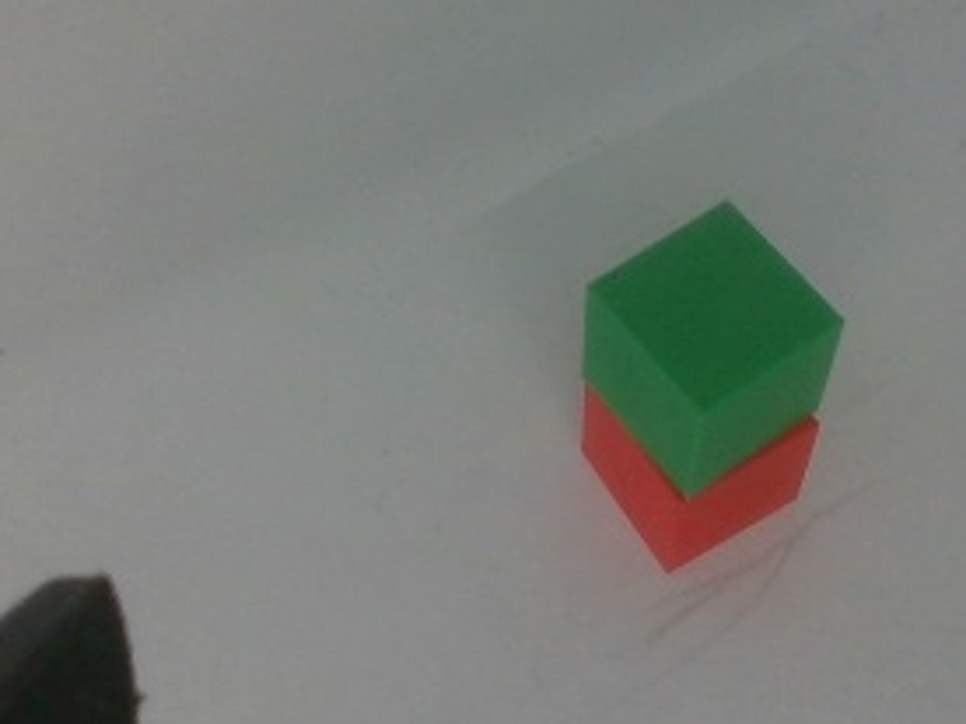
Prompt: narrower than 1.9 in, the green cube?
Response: No

